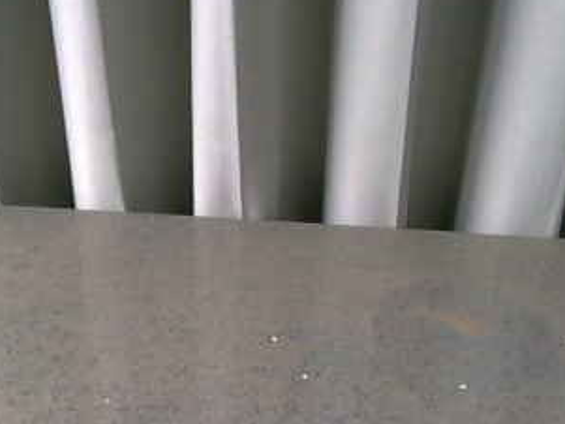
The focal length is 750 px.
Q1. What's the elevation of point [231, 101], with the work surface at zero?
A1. 5.0 inches

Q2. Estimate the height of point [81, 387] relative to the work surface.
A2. 0.0 inches

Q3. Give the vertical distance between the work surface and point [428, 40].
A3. 7.1 inches

